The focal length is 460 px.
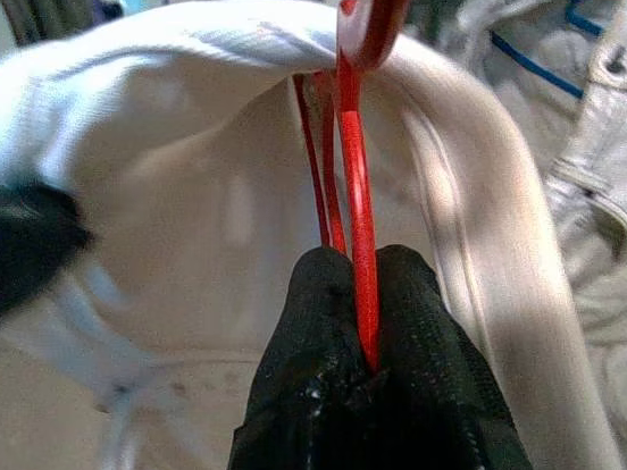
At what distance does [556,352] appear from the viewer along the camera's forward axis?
0.09 m

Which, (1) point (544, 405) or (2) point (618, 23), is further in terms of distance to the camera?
(2) point (618, 23)

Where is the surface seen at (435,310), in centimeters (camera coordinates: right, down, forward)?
(1.8, 1.1, 6.8)

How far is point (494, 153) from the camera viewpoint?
9.0 centimetres

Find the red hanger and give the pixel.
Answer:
[354,160]

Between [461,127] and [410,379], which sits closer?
[410,379]

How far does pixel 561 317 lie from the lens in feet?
0.28

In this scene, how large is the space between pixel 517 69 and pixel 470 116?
0.45 m

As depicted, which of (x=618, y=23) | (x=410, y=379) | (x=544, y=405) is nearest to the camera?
(x=410, y=379)

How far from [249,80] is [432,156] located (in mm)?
41

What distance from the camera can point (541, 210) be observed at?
9.0cm

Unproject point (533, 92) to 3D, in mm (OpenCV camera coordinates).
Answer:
(229, -149, 469)

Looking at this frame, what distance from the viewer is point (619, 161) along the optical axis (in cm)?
38.0

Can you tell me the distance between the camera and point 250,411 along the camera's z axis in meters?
0.06

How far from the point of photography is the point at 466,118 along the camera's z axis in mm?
91

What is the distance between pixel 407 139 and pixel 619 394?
1.882ft

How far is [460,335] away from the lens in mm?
65
